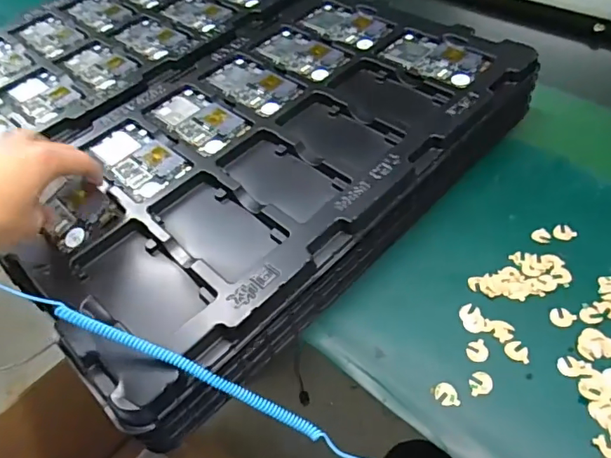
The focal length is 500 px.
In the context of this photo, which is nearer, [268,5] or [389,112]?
[389,112]

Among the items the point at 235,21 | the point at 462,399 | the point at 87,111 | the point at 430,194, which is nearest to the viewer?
the point at 462,399

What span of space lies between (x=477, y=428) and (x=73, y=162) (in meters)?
0.40

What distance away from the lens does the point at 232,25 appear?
0.69 m

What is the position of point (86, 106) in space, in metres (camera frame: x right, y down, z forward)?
(-0.259, -0.146, 0.594)

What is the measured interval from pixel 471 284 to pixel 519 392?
0.10m

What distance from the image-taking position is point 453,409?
0.40 m

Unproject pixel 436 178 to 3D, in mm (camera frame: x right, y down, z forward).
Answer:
(135, -52, 517)

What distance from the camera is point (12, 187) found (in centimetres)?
37.9

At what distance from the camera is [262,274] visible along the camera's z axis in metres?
0.41

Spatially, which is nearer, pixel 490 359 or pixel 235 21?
pixel 490 359

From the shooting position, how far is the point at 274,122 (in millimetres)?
541

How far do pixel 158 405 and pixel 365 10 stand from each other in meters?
0.56

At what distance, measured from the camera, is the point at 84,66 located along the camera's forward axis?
0.67 m

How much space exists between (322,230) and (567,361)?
230mm

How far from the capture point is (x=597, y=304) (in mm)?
445

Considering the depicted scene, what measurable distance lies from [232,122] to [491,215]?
29.5 cm

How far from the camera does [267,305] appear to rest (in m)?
0.40

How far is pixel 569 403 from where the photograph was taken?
1.293 ft

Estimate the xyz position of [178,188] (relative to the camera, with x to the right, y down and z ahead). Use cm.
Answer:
(-12.6, -4.0, 49.6)

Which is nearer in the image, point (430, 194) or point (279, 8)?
point (430, 194)

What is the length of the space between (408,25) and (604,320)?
41.4 centimetres

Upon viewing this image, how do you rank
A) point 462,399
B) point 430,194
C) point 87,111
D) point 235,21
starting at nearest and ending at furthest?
point 462,399 < point 430,194 < point 87,111 < point 235,21
